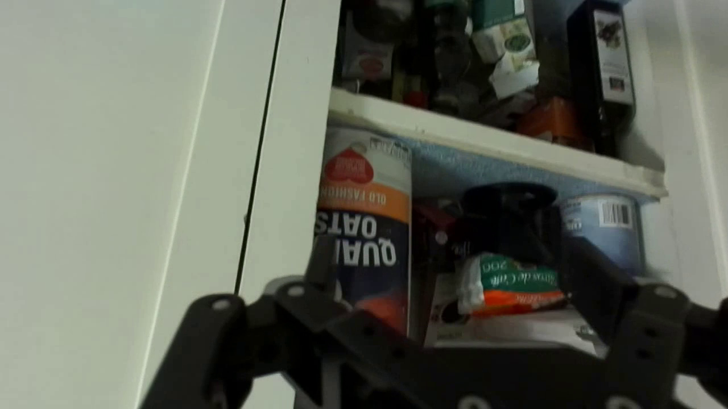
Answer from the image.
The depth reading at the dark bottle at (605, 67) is 56.0cm.
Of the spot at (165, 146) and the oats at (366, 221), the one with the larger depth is the oats at (366, 221).
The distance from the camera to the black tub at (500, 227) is 51.1cm.
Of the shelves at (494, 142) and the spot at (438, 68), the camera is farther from the spot at (438, 68).
